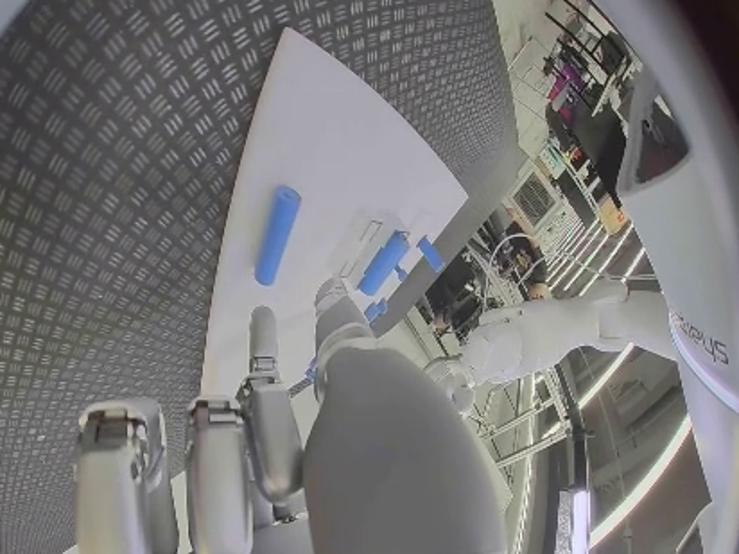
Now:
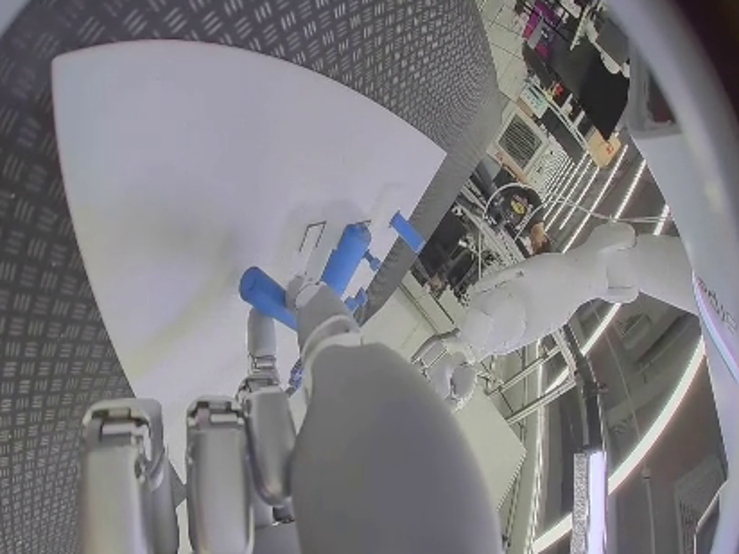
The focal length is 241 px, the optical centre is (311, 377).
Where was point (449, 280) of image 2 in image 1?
[452, 322]
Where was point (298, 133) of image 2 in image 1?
[381, 151]
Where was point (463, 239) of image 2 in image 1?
[470, 283]
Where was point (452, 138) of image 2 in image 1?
[474, 184]
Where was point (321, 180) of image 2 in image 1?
[384, 190]
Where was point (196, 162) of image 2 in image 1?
[326, 143]
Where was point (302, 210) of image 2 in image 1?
[367, 208]
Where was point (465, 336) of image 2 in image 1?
[467, 359]
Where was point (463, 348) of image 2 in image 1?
[464, 371]
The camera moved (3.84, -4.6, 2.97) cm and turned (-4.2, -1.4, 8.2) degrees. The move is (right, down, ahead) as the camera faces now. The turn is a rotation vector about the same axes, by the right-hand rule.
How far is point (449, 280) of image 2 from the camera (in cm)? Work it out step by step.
In image 1: (452, 322)
Lens distortion: too large to triangulate
Depth ≈ 173.2 cm
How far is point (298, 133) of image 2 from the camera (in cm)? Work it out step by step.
In image 1: (381, 151)
Lens distortion: too large to triangulate
Depth ≈ 9.2 cm
